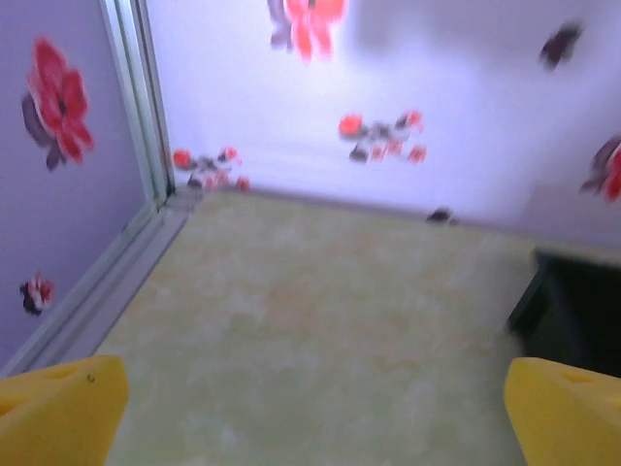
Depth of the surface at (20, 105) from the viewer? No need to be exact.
32 cm.

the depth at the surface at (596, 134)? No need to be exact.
44 cm.

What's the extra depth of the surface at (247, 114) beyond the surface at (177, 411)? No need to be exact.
20 cm.

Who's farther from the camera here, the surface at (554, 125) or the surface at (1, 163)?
The surface at (554, 125).

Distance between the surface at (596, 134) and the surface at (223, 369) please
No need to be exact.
48 cm.

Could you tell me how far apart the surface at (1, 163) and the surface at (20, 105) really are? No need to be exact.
5 cm.

